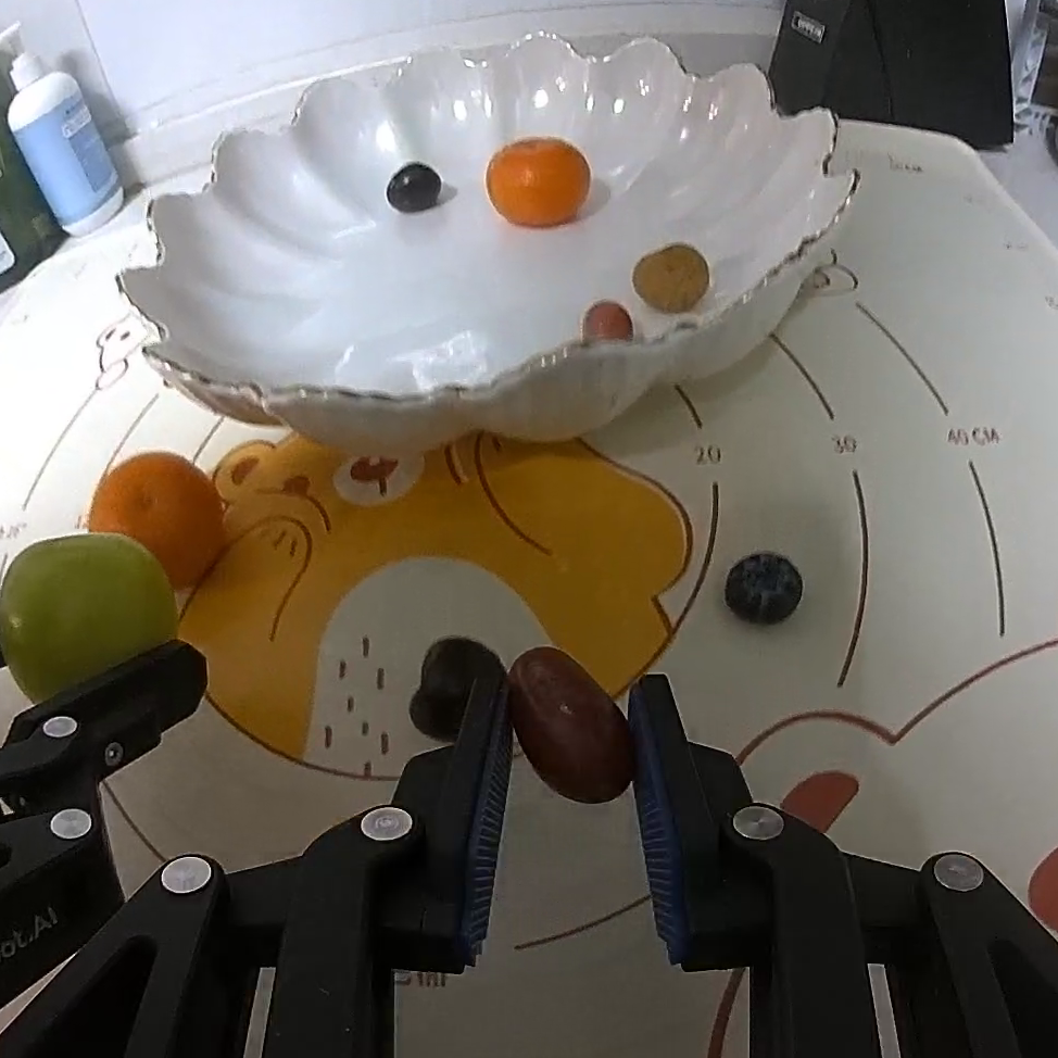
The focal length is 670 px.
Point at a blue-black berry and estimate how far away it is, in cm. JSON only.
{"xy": [766, 584], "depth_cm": 17.4}
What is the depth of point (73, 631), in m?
0.114
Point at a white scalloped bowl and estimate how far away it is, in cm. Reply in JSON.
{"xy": [343, 319], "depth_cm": 25.9}
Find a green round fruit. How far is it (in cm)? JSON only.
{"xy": [84, 604], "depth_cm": 11.7}
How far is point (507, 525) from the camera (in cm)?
20.7
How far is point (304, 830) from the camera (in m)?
0.156
